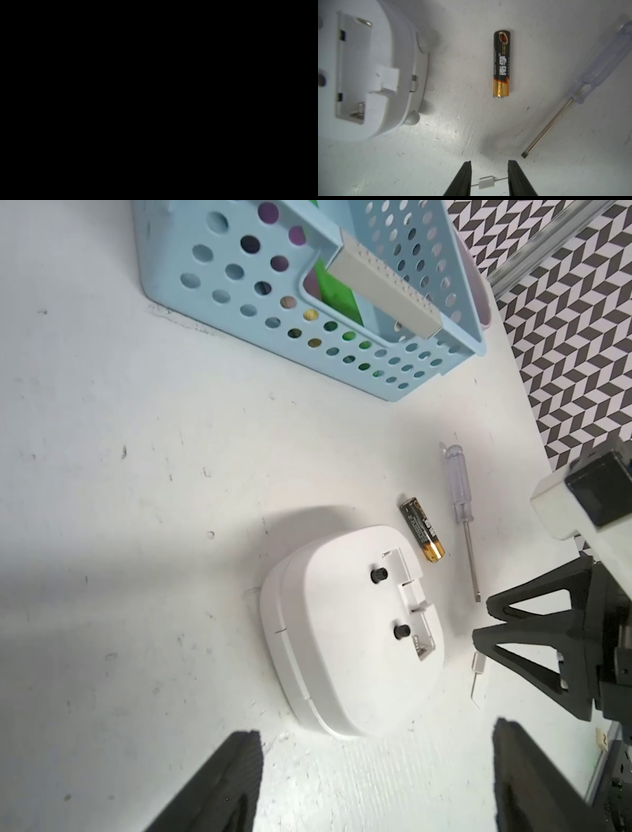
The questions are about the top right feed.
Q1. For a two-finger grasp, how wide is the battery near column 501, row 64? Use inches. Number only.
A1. 0.5

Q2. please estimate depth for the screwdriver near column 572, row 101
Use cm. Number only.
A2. 10.7

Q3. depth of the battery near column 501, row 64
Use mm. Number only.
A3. 92

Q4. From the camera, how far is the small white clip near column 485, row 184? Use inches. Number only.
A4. 4.7

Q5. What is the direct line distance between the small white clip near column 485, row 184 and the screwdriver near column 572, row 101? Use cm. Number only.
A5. 12.0

